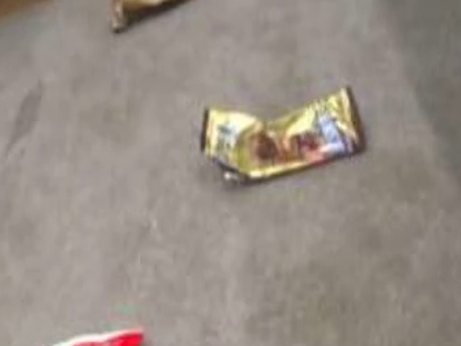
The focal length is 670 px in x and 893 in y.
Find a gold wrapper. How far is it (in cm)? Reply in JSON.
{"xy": [249, 146], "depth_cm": 85.5}
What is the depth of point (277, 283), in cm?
72.2
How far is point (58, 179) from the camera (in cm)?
101.9
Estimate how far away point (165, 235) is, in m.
0.844
